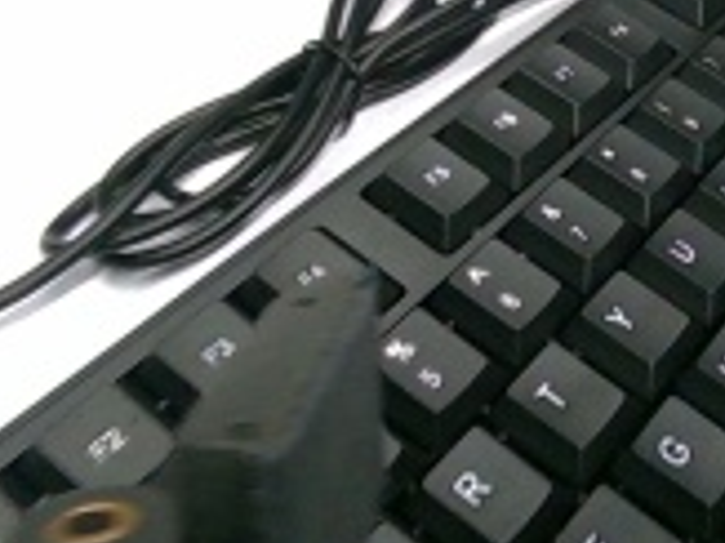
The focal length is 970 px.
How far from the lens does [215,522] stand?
0.071 metres

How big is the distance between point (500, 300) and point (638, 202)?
3.5 centimetres

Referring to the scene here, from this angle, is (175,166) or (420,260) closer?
(420,260)

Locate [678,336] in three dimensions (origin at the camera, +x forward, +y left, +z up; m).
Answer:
(0.147, -0.050, -0.010)

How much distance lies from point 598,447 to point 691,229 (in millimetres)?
46

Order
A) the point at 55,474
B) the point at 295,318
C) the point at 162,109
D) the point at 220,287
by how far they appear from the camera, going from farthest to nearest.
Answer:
the point at 162,109, the point at 220,287, the point at 55,474, the point at 295,318

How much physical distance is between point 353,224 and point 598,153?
4.6cm

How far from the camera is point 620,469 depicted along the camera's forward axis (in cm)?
13.5

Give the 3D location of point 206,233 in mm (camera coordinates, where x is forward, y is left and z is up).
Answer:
(175, 26, 6)

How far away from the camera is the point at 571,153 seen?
0.569 feet

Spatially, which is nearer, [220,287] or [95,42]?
[220,287]

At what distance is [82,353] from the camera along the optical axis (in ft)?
0.551

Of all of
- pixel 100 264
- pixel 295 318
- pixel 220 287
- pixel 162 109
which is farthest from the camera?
pixel 162 109

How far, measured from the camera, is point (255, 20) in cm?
22.4

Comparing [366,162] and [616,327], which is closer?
[616,327]

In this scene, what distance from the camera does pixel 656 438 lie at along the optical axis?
13.6 cm

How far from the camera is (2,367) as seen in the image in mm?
166

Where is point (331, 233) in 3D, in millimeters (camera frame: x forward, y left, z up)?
(161, 4, 6)

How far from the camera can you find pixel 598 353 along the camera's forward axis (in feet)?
0.484

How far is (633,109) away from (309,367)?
0.120 meters

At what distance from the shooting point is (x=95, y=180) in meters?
0.193

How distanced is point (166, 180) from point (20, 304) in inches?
1.29

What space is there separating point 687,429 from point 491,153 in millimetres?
61
